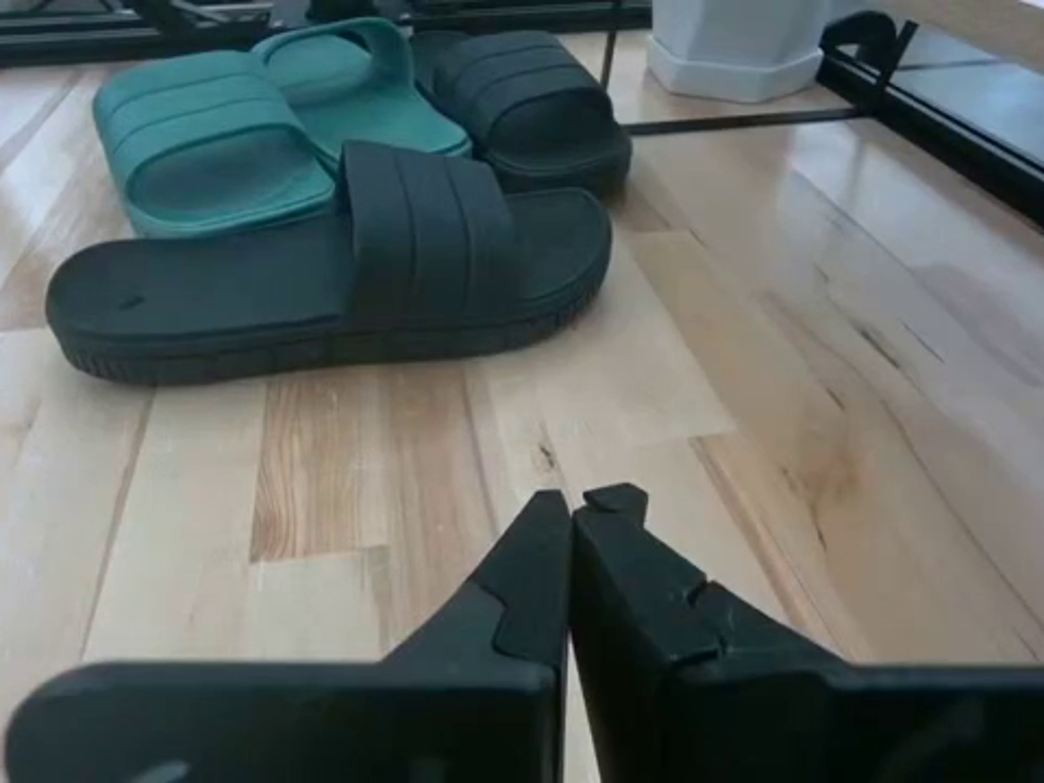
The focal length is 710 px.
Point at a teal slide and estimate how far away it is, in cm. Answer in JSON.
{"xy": [218, 172], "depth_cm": 36.1}
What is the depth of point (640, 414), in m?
0.272
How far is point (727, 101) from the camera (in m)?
0.530
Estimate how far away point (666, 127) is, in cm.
49.0
